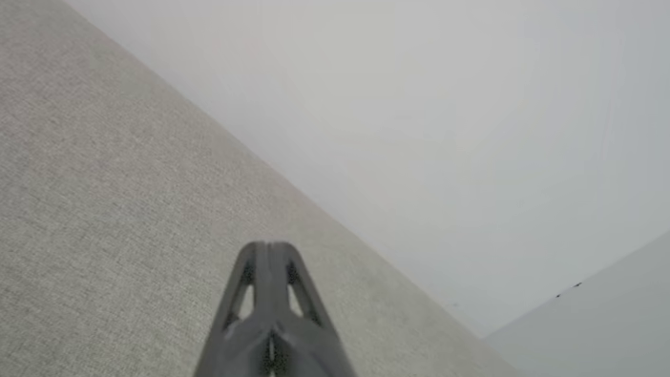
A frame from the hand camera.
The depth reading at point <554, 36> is 23.9 inches.
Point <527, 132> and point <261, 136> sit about 14.2 inches from each other.
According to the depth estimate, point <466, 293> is 32.7 inches from the camera.
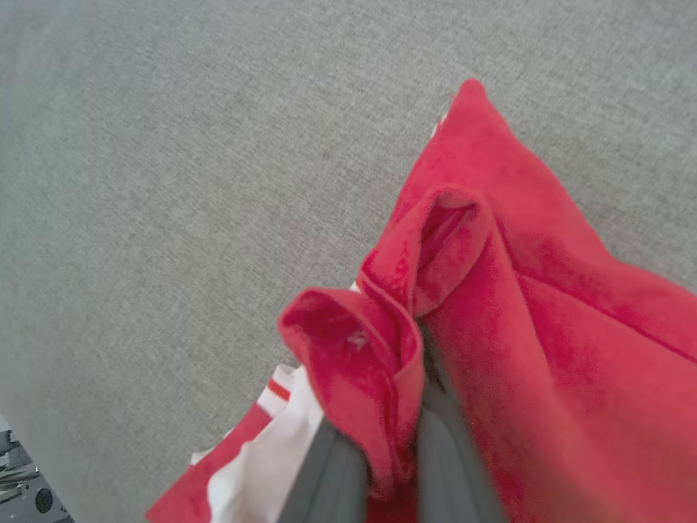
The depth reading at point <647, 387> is 4.0 inches.
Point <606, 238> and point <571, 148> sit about 1.3 inches from each other.
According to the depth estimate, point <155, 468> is 6.2 inches from the camera.
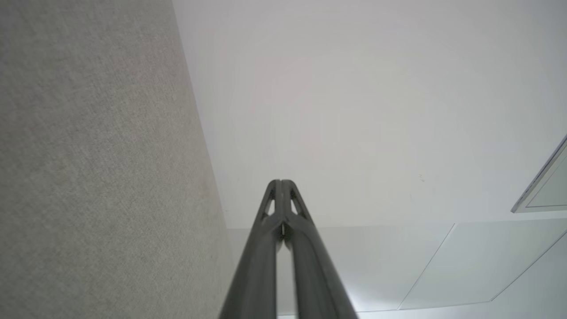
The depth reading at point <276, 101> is 22.5 inches.
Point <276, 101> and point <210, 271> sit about 16.1 inches from each other.
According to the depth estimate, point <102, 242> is 6.7 inches from the camera.
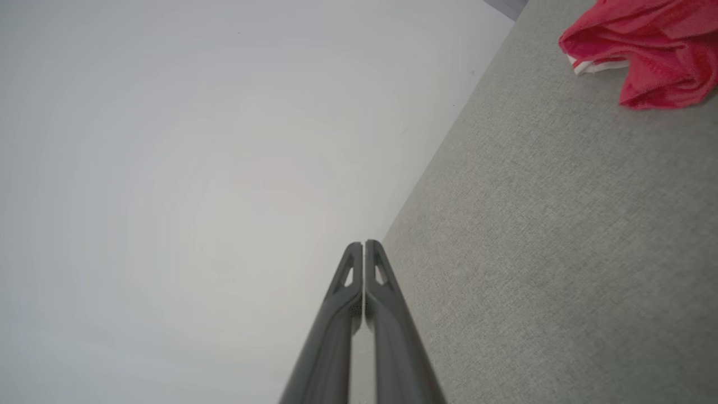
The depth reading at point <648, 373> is 4.6 inches.
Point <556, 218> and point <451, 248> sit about 4.1 inches from each other.
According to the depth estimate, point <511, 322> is 7.4 inches from the camera.
